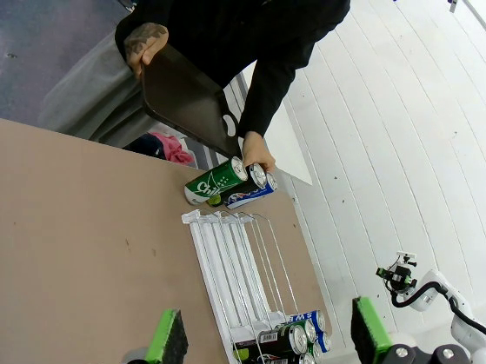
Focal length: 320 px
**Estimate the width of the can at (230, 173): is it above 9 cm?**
no

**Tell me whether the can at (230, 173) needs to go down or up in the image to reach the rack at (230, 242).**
down

